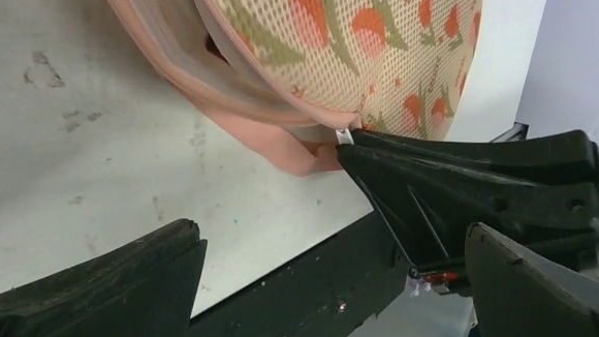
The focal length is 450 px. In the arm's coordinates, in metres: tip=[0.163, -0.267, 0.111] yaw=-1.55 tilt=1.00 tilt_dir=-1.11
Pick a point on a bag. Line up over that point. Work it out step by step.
Bag: pixel (305, 26)
Spot straight below the gripper: (153, 151)
Offset right in the picture: about 0.035 m
Offset up in the picture: about 0.055 m
Picture right, in the arm's axes = (cos(yaw), sin(yaw)) = (cos(-1.55), sin(-1.55)) = (0.021, -1.000)
Picture up, in the arm's axes = (-sin(yaw), cos(yaw)) = (1.000, 0.021)
Move = offset right * picture right + offset up * picture up = 0.035 * (0.021, -1.000) + 0.055 * (1.000, 0.021) = (0.056, -0.034) m
Goal = tip + move = (0.163, -0.267) + (0.056, -0.034) = (0.219, -0.301) m
Length of the move = sqrt(0.056^2 + (-0.034)^2) = 0.066 m
Already lined up (within 0.02 m)? 0.066 >= 0.02, so no
